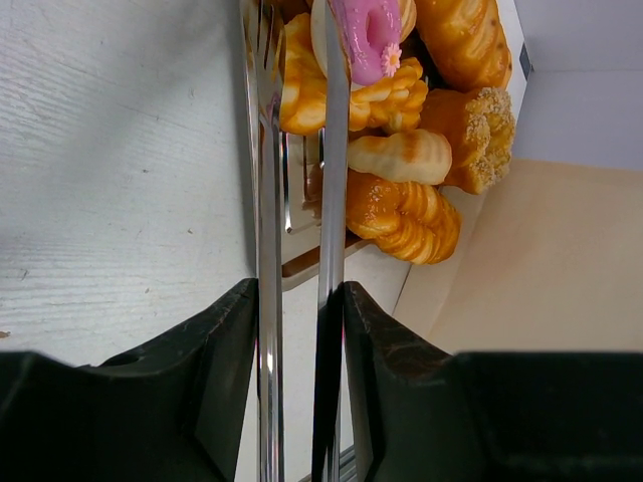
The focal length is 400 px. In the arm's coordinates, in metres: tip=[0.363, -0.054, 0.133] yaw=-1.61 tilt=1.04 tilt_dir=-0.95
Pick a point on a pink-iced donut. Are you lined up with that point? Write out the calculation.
Pink-iced donut: pixel (367, 35)
Going straight down, the gripper lands at: (135, 234)
Error right in the picture ≈ 0.129 m
Error up in the picture ≈ 0.108 m
Picture right, in the arm's axes = (cos(yaw), sin(yaw)) = (cos(-1.61), sin(-1.61)) = (-0.039, -0.999)
Picture up, in the arm's axes = (-sin(yaw), cos(yaw)) = (0.999, -0.039)
Move = error right × picture right + error up × picture up = 0.129 × (-0.039, -0.999) + 0.108 × (0.999, -0.039) = (0.103, -0.133) m
Goal = tip + move = (0.363, -0.054) + (0.103, -0.133) = (0.466, -0.187) m
Distance to move = √(0.103² + (-0.133)²) = 0.168 m
Lined up (within 0.02 m)? 0.168 ≥ 0.02, so no
